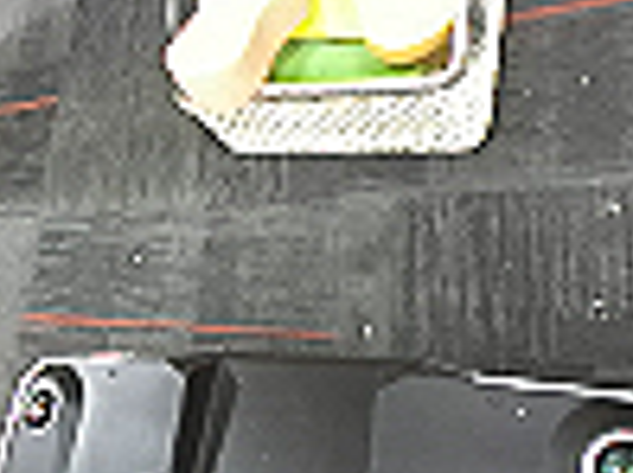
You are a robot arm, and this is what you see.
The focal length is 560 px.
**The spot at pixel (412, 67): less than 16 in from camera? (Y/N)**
N

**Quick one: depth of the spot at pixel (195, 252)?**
35.1 in

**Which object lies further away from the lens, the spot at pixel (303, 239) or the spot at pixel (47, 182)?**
the spot at pixel (47, 182)

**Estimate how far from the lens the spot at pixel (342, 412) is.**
20.1 in

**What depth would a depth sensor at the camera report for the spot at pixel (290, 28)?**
28.8 in

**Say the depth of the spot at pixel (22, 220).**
41.5 in

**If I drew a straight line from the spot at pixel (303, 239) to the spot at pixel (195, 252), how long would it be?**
7.5 in

